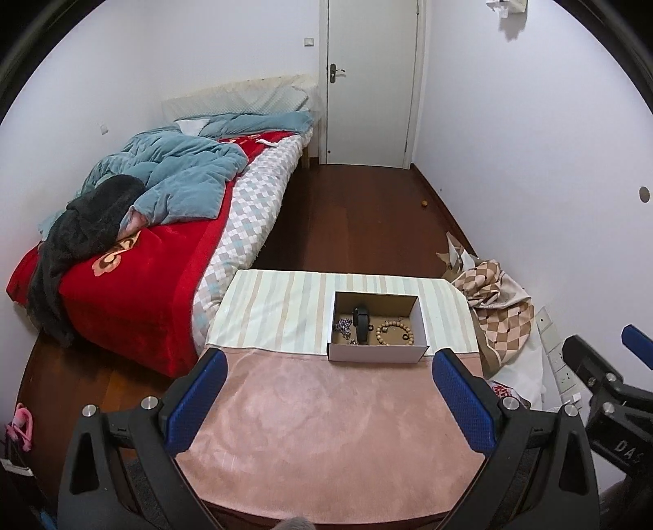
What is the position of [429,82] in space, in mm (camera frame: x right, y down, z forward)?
(856, -1650, 1522)

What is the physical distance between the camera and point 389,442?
0.343 m

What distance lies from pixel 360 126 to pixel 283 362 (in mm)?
2251

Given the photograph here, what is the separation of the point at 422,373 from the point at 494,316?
595 millimetres

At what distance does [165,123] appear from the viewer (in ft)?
5.786

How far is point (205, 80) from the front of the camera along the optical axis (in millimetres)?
1564

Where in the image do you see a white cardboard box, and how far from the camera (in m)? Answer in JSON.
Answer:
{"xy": [377, 352], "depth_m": 0.418}

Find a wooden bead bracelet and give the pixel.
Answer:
(393, 332)

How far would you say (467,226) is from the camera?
135.3 cm

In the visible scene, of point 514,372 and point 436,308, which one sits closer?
point 436,308

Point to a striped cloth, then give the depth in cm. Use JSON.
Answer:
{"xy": [277, 309], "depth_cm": 53.7}

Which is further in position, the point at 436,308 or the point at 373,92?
the point at 373,92

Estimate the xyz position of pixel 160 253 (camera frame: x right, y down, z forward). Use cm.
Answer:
(-46.3, -6.3, 57.6)

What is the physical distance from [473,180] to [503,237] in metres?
0.444

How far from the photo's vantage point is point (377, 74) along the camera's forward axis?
1.638 m

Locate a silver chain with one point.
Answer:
[344,325]

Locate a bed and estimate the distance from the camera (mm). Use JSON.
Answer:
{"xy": [155, 244], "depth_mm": 608}

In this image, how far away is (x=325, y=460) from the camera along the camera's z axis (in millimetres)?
322

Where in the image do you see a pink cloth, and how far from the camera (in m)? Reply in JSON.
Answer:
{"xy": [327, 428], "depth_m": 0.363}

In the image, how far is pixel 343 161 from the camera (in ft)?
7.544

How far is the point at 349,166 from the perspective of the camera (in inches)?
90.39

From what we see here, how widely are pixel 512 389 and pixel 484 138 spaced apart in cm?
123.4

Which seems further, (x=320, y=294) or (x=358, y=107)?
(x=358, y=107)
